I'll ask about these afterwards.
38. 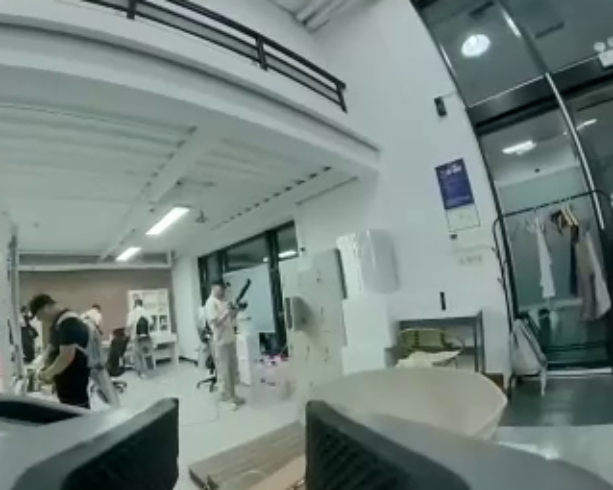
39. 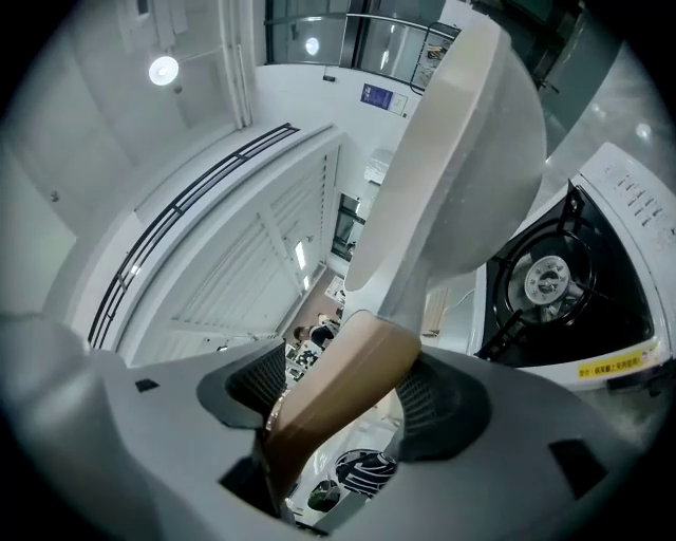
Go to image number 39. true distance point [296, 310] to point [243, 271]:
10.3 ft
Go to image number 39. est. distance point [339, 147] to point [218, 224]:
7.8 ft
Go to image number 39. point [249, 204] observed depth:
4.9 ft
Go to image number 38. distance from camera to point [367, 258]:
9.3 ft
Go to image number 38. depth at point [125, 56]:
4.2 ft
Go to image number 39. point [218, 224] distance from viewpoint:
4.3 ft
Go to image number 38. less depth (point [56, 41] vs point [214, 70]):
Point [56, 41]
